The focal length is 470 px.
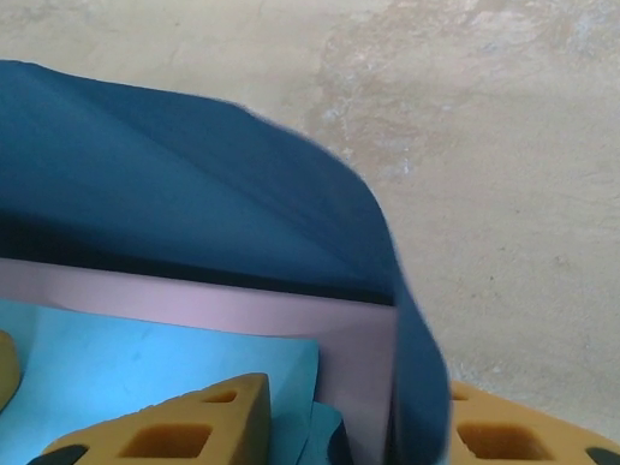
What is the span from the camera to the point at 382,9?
329 millimetres

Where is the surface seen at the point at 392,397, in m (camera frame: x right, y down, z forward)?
(0.016, 0.033, 0.093)

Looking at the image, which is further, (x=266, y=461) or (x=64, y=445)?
(x=266, y=461)

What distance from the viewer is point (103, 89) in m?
0.091

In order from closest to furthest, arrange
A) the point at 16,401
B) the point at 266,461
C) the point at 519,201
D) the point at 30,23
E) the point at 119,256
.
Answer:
the point at 266,461 < the point at 16,401 < the point at 119,256 < the point at 519,201 < the point at 30,23

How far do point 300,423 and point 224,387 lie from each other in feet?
0.058

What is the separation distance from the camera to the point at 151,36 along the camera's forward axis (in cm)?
38.4

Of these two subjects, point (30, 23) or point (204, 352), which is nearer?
point (204, 352)

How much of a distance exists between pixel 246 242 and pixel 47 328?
0.055 metres

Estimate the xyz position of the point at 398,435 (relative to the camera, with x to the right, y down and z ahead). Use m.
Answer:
(0.017, 0.039, 0.090)

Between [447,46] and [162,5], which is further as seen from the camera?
[162,5]

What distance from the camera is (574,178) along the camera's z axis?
0.246m

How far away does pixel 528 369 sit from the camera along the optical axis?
0.218 m

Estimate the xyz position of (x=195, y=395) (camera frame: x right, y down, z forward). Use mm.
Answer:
(-20, 28, 82)

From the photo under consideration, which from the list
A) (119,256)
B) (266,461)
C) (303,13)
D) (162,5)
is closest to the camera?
(266,461)

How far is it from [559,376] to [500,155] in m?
0.121

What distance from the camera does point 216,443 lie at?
2.63 inches

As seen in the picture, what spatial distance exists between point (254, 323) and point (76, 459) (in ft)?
0.163

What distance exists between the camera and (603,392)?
206 millimetres

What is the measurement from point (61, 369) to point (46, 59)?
383 mm

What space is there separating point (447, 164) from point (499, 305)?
8.6 cm

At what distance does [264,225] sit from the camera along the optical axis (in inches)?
4.22

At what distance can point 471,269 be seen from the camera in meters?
0.243
